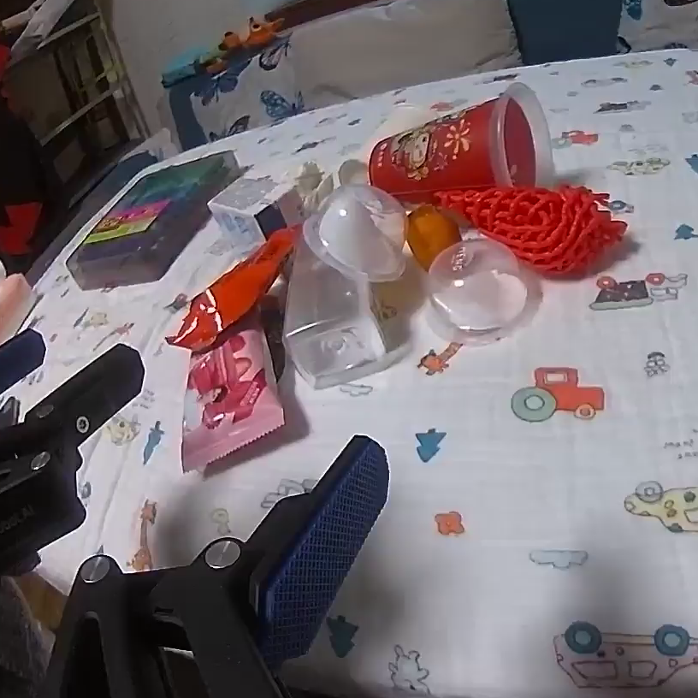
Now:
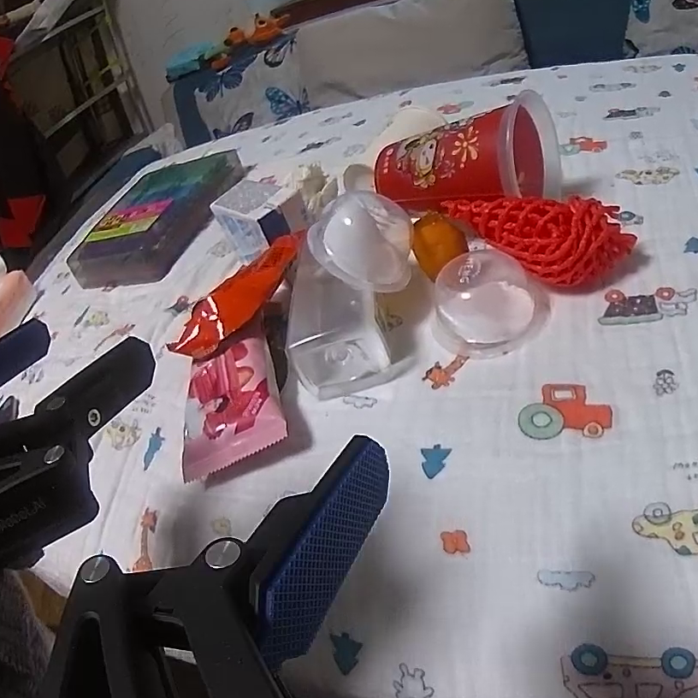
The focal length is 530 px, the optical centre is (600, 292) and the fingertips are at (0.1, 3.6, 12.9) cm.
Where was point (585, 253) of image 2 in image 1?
[576, 240]
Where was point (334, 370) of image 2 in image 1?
[330, 359]
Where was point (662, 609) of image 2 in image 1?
[655, 587]
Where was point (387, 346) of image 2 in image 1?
[383, 335]
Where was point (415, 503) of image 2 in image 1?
[411, 488]
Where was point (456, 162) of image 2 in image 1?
[448, 154]
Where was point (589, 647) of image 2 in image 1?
[583, 625]
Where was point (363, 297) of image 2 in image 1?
[359, 287]
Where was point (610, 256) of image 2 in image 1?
[601, 243]
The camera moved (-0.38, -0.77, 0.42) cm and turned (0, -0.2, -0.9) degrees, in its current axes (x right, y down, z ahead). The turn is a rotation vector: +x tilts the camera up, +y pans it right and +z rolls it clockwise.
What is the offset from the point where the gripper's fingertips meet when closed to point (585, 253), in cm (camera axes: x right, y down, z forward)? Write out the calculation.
In image 1: (576, 240)
Lens distortion: small
With the camera's turn undone = (576, 240) rotated by (0, 0.2, 0.9) degrees = (579, 240)
Parallax in y = 240 - 253 = -13 px
Pixels from centre = 240 - 292 = -52 px
Depth = (focal length * move down - pixels from centre * move ahead) / parallax = (530 * (-0.77) - (-52) * 0.42) / (-13) = (-408.1 - (-21.84)) / (-13) = -386.26 / (-13) = 29.7 cm
Right of the camera = (x - centre x) * depth / focal length = (585 - 600) * 29.7 / 530 = -0.8 cm
Down from the camera = (y - centre y) * depth / focal length = (253 - 292) * 29.7 / 530 = -2.2 cm
Offset = (right, down, depth) - fingertips = (-0.8, -2.2, 29.7) - (0.1, 3.6, 12.9) = (-0.9, -5.8, 16.8) cm
Between the fingers? no
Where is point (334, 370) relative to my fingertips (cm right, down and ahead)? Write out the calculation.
In image 1: (330, 359)
Lens distortion: too large to triangulate
Depth: about 25.9 cm
Right of the camera: about -14.5 cm
Down from the camera: about 4.2 cm
Offset = (right, down, depth) - fingertips = (-14.5, 4.2, 25.9) - (0.1, 3.6, 12.9) = (-14.6, 0.6, 13.0) cm
Between the fingers? no
